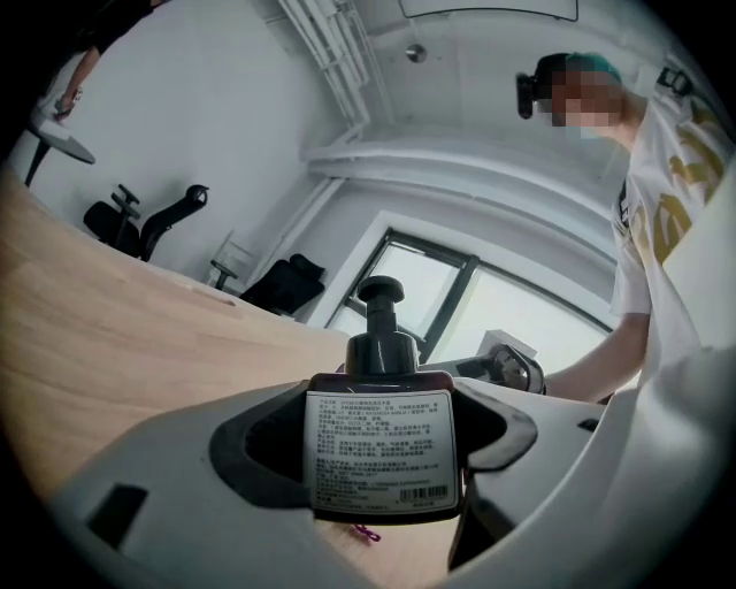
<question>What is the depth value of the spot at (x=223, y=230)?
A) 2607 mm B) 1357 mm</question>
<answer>B) 1357 mm</answer>
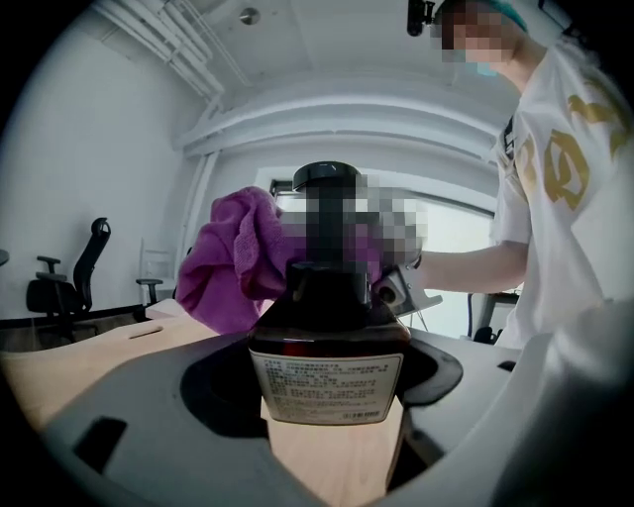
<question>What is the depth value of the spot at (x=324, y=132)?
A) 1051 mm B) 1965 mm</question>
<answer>A) 1051 mm</answer>
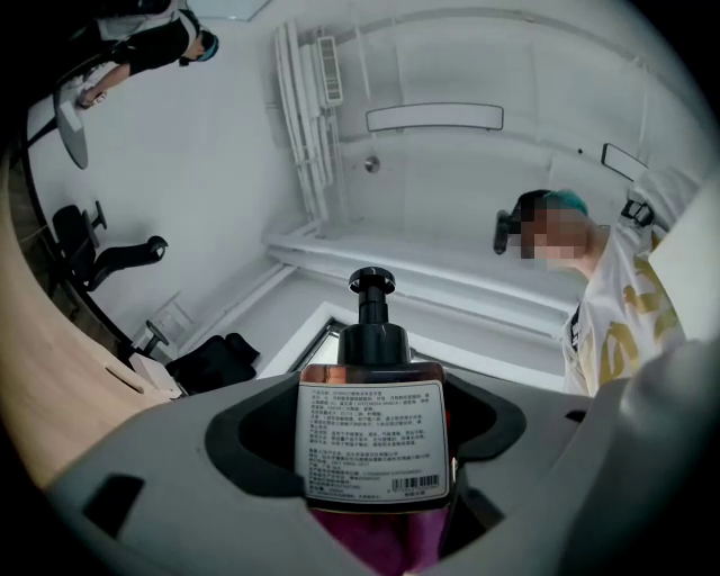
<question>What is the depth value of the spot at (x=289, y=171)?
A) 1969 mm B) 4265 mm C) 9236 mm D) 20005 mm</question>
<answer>A) 1969 mm</answer>
